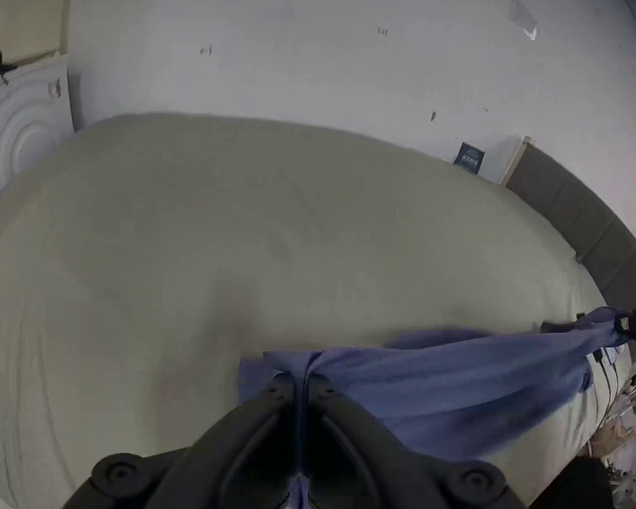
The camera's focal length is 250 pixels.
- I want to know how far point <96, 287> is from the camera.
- about 0.194m
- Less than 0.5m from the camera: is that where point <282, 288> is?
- yes
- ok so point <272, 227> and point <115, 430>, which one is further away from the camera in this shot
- point <272, 227>
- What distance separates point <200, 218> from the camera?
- about 0.312m
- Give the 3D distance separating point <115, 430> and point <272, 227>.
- about 0.290m
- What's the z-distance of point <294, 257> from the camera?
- about 0.296m
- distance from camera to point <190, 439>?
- about 0.130m
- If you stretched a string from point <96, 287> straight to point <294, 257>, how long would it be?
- about 0.236m
